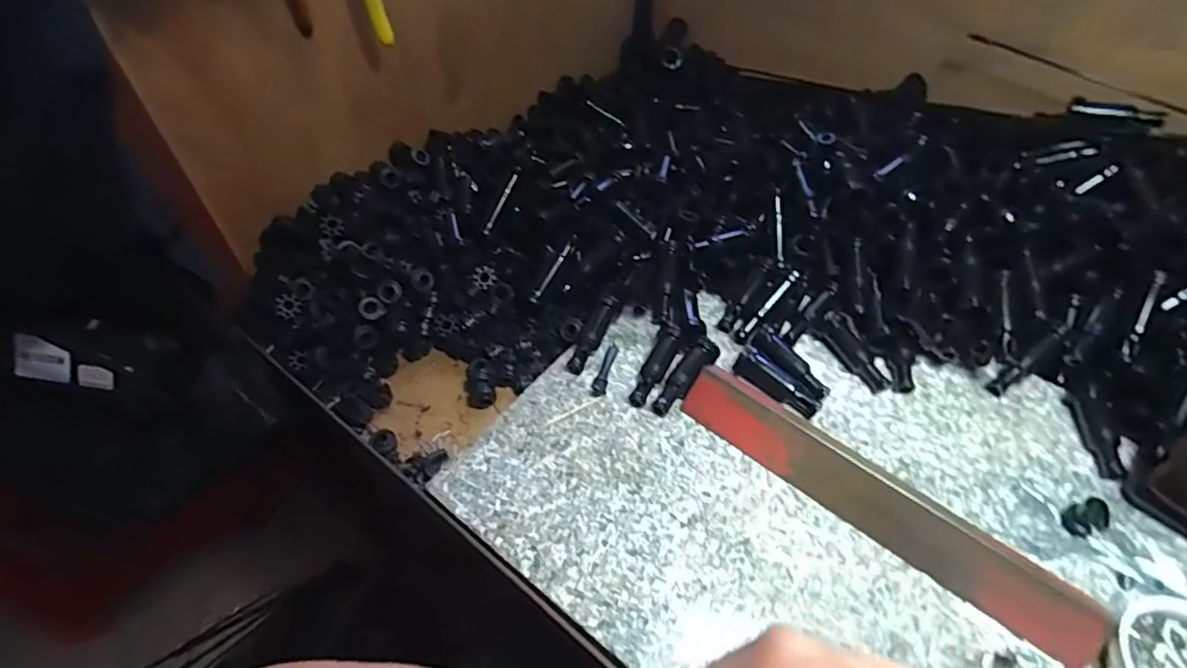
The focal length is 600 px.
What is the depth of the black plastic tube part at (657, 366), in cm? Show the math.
Endpoints: (675, 327), (636, 407)
Actual size ≈ 6.5 cm
Size in the image = √((675 - 636)² + (407 - 327)²) = 89 px
Distance = focal length · actual size / size in the image = 600 · 6.5 / 89 = 43.8 cm
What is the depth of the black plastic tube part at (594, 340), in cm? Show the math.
Endpoints: (615, 298), (568, 372)
Actual size ≈ 6.7 cm
Size in the image = √((615 - 568)² + (372 - 298)²) = 88 px
Distance = focal length · actual size / size in the image = 600 · 6.7 / 88 = 45.7 cm
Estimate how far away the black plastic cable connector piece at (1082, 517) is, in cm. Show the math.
Endpoints: (1061, 525), (1109, 509)
Actual size ≈ 3.1 cm
Size in the image = √((1109 - 1061)² + (525 - 509)²) = 51 px
Distance = focal length · actual size / size in the image = 600 · 3.1 / 51 = 36.5 cm
